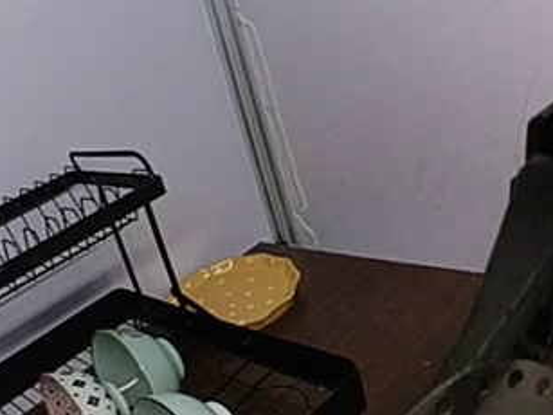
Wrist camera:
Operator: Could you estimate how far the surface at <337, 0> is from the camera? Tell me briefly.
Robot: Looks like 75.7 cm.
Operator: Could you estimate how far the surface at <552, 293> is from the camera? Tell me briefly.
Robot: Looks like 13.8 cm.
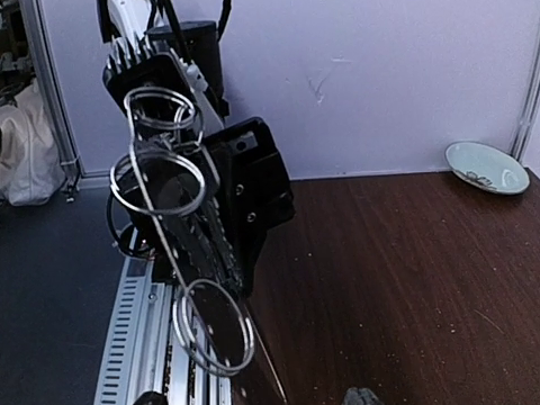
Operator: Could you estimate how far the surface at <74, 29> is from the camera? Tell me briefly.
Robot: Looks like 56.3 cm.
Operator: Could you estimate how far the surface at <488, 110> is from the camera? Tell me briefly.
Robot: Looks like 75.3 cm.
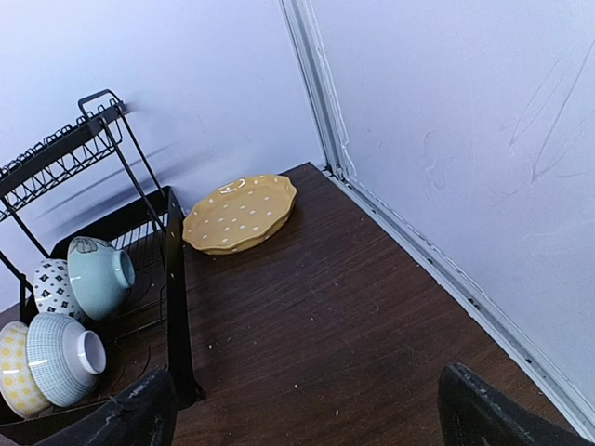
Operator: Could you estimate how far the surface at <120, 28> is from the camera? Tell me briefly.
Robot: Looks like 38.0 cm.
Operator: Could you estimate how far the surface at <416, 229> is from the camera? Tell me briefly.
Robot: Looks like 40.7 cm.
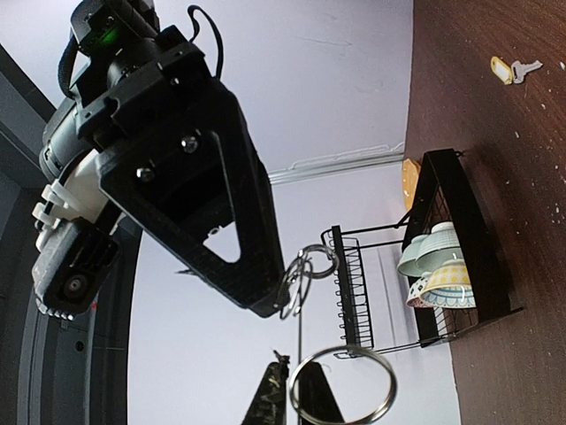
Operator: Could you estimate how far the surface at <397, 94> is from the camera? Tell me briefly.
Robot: Looks like 71.4 cm.
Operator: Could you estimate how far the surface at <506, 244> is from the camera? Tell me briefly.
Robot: Looks like 34.3 cm.
